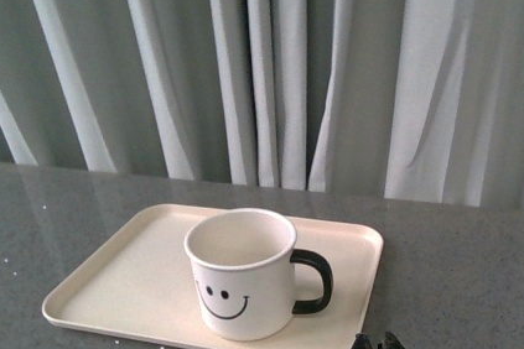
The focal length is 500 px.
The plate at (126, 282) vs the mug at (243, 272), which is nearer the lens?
Should be the mug.
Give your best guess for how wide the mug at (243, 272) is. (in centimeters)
Looks like 10.5 cm.
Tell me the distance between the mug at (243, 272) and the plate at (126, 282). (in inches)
I get 7.7 in.
